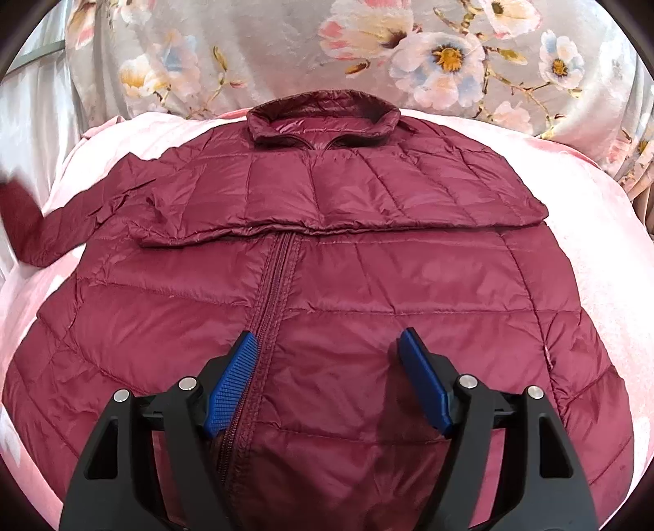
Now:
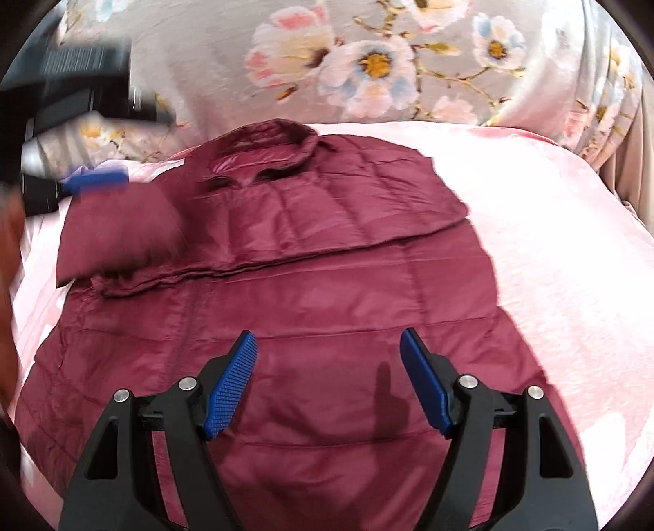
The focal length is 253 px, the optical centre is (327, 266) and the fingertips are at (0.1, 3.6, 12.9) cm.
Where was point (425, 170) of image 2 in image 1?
[505, 166]
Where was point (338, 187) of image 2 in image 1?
[429, 165]
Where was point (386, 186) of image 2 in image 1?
[474, 174]
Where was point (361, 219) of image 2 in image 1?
[461, 200]
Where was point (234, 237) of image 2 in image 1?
[320, 196]
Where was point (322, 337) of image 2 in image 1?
[451, 313]
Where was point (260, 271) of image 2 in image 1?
[362, 235]
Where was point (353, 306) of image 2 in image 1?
[477, 284]
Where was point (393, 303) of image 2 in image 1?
[508, 286]
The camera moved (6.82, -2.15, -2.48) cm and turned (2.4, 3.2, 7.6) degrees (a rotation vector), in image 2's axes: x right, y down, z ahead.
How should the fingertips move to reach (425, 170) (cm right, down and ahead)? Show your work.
In image 1: (505, 166)
Lens distortion: too large to triangulate
Depth ≈ 27.5 cm
Right of the camera ≈ 12.0 cm
Down from the camera ≈ -11.7 cm
From the fingertips = (right, down, depth) - fingertips = (12.0, -11.7, 27.5) - (0.1, 3.6, 12.9) = (11.9, -15.3, 14.6) cm
Would the fingertips close on that exact spot? no
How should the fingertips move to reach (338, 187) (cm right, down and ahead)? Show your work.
In image 1: (429, 165)
Lens distortion: too large to triangulate
Depth ≈ 27.1 cm
Right of the camera ≈ 1.2 cm
Down from the camera ≈ -8.7 cm
From the fingertips = (right, down, depth) - fingertips = (1.2, -8.7, 27.1) - (0.1, 3.6, 12.9) = (1.1, -12.3, 14.2) cm
Would the fingertips close on that exact spot? no
